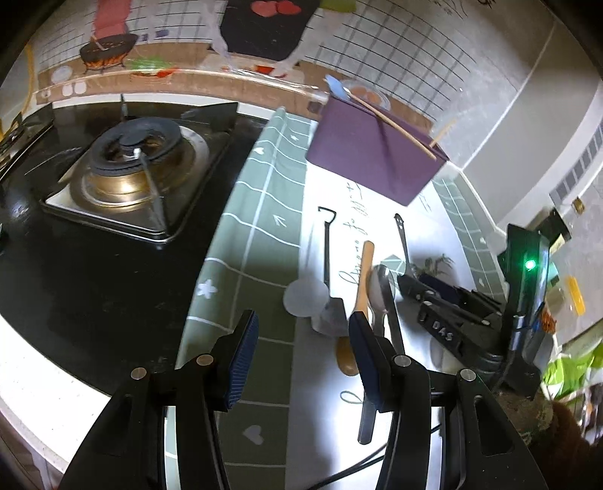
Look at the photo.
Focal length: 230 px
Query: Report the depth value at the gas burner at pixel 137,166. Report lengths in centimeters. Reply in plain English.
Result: The estimated depth of the gas burner at pixel 137,166 from the camera is 16.6 cm.
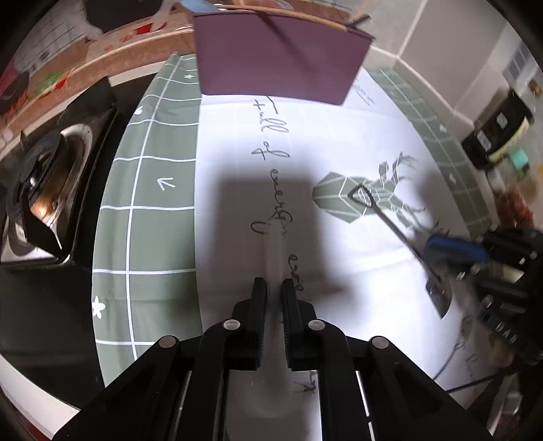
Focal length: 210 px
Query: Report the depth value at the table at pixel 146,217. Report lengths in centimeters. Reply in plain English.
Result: The estimated depth of the table at pixel 146,217 from the camera is 13.0 cm.
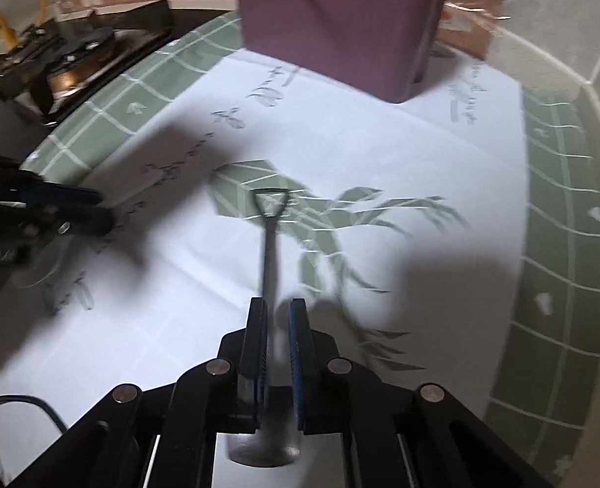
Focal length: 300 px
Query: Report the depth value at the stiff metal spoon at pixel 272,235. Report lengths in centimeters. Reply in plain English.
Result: The estimated depth of the stiff metal spoon at pixel 272,235 from the camera is 16.6 cm.
